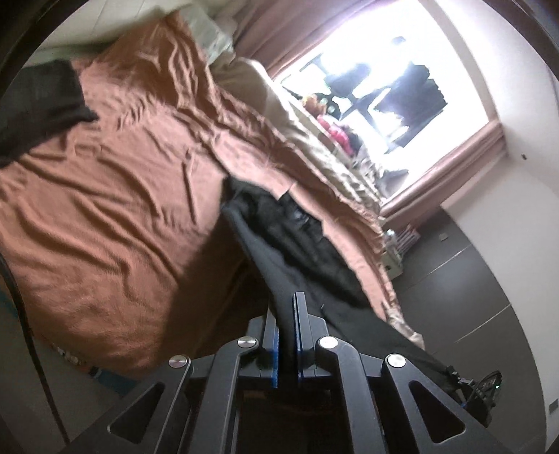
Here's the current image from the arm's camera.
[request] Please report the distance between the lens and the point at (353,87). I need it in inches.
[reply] 69.5 in
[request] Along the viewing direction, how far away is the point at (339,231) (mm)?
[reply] 981 mm
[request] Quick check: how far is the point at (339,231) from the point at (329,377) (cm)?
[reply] 95.6 cm
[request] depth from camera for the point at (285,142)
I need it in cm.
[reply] 96.1 cm
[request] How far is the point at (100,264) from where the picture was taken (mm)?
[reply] 197 mm
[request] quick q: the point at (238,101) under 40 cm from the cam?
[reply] No
